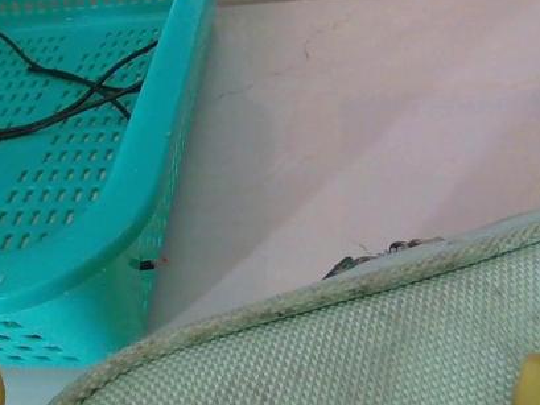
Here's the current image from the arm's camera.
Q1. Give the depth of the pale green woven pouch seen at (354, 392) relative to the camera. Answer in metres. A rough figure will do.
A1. 0.10 meters

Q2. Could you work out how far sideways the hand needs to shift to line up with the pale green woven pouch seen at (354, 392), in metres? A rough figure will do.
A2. 0.02 meters to the right

